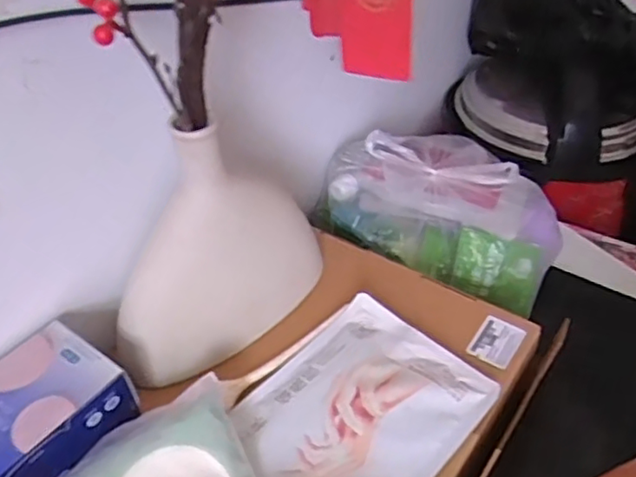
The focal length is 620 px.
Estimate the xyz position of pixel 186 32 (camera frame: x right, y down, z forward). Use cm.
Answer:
(-7.0, -11.0, 32.7)

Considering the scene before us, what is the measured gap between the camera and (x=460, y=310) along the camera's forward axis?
480mm

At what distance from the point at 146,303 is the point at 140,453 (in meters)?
0.09

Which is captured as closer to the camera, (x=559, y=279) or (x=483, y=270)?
(x=483, y=270)

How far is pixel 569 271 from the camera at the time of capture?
60.4cm

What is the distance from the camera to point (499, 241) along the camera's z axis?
537 mm

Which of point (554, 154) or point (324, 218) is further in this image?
point (554, 154)

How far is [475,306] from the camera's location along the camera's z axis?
18.73 inches

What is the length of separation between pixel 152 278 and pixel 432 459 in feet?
0.68

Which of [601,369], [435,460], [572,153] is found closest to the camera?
[435,460]

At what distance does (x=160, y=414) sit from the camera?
0.39 metres

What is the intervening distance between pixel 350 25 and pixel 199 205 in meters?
0.14

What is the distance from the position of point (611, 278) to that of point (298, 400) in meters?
0.36

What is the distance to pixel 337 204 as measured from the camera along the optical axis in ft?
1.91

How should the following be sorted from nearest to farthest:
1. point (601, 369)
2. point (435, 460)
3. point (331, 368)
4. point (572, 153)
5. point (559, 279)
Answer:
point (435, 460) < point (331, 368) < point (601, 369) < point (559, 279) < point (572, 153)

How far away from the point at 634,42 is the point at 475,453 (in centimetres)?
46.8

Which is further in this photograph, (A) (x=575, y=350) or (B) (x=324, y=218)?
(B) (x=324, y=218)

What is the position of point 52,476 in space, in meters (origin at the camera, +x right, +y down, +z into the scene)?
(-0.154, 0.138, 0.371)

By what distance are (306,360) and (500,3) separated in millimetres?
516

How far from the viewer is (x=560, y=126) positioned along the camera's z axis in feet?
2.19

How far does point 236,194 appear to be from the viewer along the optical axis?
0.41 m

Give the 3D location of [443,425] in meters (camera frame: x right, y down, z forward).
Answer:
(0.081, 0.120, 0.400)

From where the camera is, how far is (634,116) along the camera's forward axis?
671 millimetres
